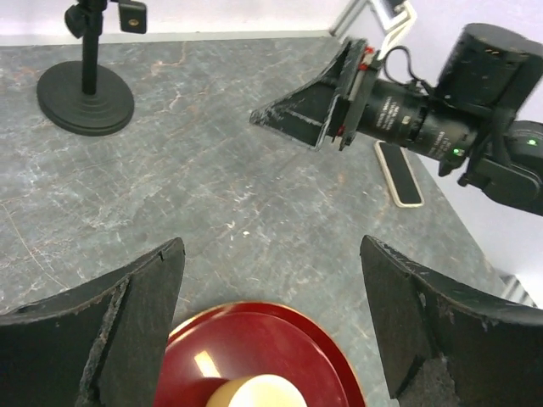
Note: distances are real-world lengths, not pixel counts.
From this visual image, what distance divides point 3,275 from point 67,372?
34.3 centimetres

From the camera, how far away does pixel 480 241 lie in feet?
2.52

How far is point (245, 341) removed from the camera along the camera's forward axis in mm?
400

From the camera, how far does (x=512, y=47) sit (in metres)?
0.25

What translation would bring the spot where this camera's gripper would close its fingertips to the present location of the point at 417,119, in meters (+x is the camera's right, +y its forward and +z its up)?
(0.133, 0.161, 0.099)

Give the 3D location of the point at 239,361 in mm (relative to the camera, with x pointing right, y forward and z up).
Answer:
(-43, 388, -184)

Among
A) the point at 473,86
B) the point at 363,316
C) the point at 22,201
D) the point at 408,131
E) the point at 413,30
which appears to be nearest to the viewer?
the point at 473,86

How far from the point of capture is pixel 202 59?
0.57 metres

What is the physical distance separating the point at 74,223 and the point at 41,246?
39mm

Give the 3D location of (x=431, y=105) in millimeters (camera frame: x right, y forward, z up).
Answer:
(145, 309, 93)

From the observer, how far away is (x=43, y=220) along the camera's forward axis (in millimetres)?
358

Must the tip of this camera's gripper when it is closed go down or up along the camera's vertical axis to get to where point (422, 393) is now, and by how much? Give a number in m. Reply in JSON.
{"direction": "down", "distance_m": 0.032}

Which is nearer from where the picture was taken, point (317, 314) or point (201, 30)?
point (317, 314)

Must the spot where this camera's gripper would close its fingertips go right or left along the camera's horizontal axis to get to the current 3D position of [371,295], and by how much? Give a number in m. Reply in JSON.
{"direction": "right", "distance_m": 0.040}

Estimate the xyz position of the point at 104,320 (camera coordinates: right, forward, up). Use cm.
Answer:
(-4.3, 8.2, -2.9)

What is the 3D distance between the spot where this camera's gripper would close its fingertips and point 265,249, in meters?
0.33

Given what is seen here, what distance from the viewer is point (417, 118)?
31.0 cm

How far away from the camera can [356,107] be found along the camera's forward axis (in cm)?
31.0

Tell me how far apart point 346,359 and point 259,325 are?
124 millimetres

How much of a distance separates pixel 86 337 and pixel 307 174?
0.52m

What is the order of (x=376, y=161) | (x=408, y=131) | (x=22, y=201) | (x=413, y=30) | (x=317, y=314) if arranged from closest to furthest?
1. (x=408, y=131)
2. (x=22, y=201)
3. (x=317, y=314)
4. (x=376, y=161)
5. (x=413, y=30)

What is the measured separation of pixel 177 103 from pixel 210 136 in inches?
2.81

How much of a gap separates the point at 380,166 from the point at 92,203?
0.53 meters

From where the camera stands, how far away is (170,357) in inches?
13.98

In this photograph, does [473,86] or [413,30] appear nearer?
[473,86]

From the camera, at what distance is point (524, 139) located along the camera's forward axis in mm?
293

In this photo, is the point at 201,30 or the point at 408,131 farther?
the point at 201,30
